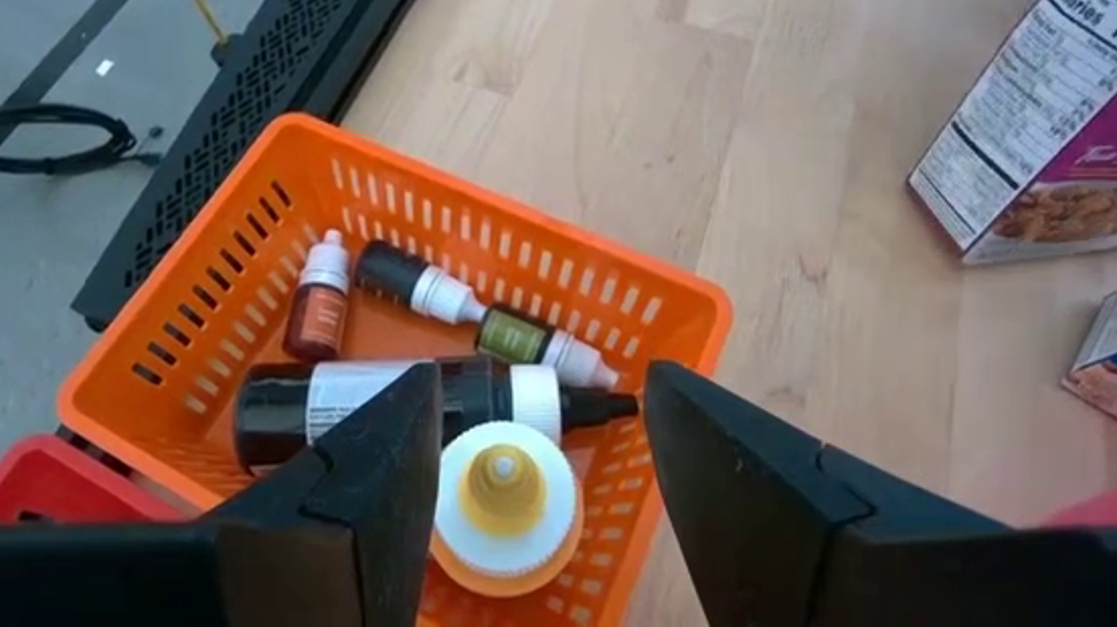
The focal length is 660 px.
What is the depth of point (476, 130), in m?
0.277
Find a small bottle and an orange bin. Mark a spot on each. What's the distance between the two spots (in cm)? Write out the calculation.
Small bottle: pixel (318, 316), depth ≈ 21.9 cm
Orange bin: pixel (318, 181), depth ≈ 22.6 cm
Gap across the image ≈ 4.6 cm
Depth gap = 22.6 - 21.9 = 0.7 cm
Straight-line distance = sqrt(gap across the image^2 + depth gap^2) = sqrt(4.6^2 + 0.7^2) = 4.7 cm
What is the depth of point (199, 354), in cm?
20.7
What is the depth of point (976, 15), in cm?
29.8
